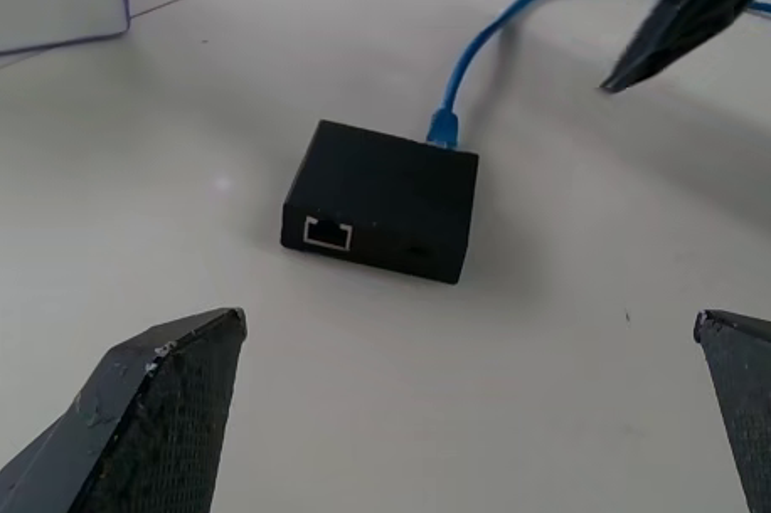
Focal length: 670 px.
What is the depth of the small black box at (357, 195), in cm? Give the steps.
Actual size ≈ 5.6 cm
Endpoints: (295, 182), (470, 219)
Size in the image = √((470 − 295)² + (219 − 182)²) = 179 px
Depth = focal length × actual size / size in the image = 670 × 5.6 / 179 = 21.0 cm
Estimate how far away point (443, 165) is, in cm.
22.7
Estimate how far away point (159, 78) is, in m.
0.259
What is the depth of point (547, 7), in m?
0.337
